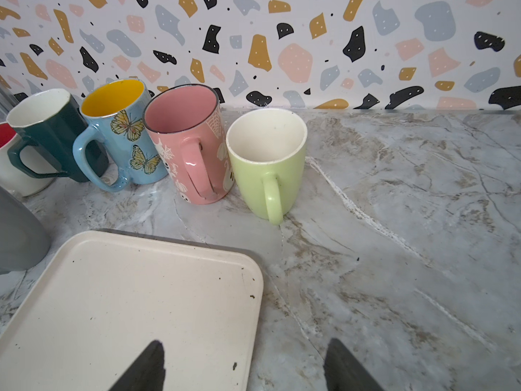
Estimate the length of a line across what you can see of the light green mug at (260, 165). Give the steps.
Real size ≈ 7.2 cm
Edge pixels: (231, 163), (303, 168)
Size in the image = √((303 − 231)² + (168 − 163)²) = 72 px
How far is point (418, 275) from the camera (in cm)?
24.8
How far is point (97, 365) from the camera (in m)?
0.241
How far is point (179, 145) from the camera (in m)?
0.250
